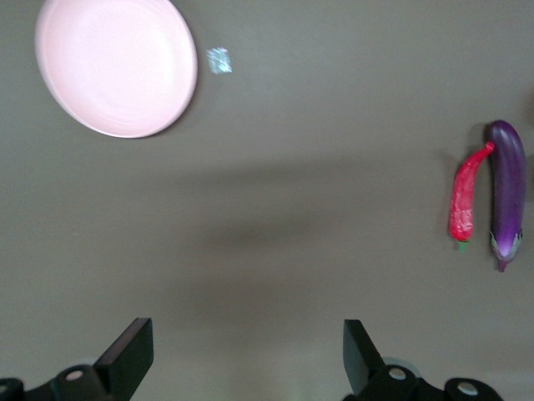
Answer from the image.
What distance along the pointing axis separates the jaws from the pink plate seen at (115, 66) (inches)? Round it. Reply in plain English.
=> The approach-axis offset between the TCP and the pink plate seen at (115, 66) is 12 inches.
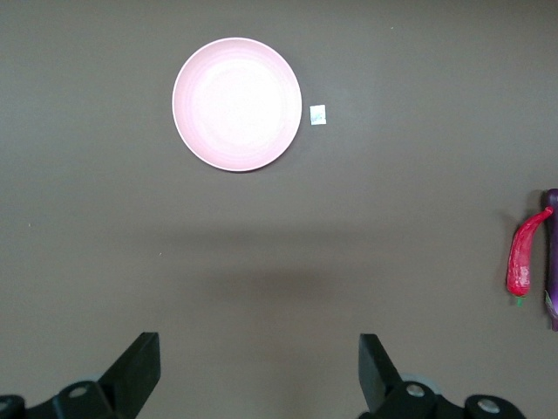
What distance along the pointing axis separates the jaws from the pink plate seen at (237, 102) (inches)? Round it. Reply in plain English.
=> The approach-axis offset between the TCP and the pink plate seen at (237, 102) is 15 inches.
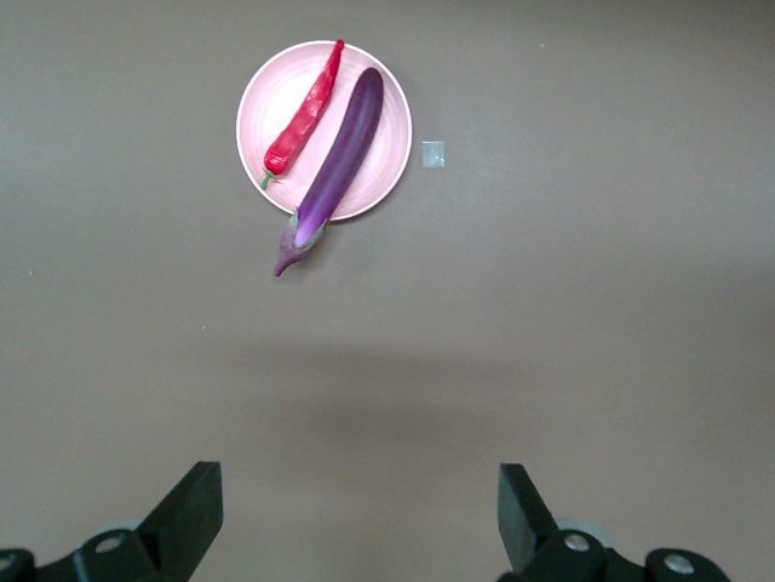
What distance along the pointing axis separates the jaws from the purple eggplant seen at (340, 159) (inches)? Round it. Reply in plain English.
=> The approach-axis offset between the TCP and the purple eggplant seen at (340, 159) is 14 inches.
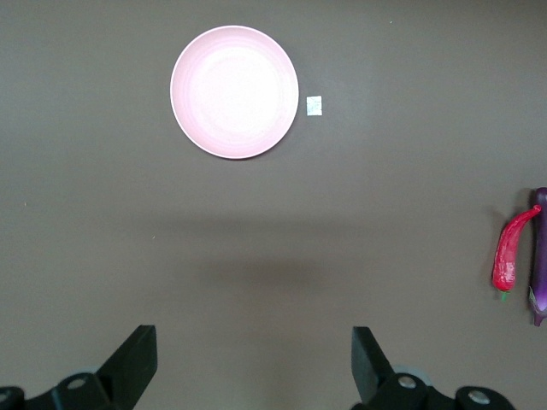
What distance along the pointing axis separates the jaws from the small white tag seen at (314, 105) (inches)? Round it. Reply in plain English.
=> The approach-axis offset between the TCP and the small white tag seen at (314, 105) is 15 inches.
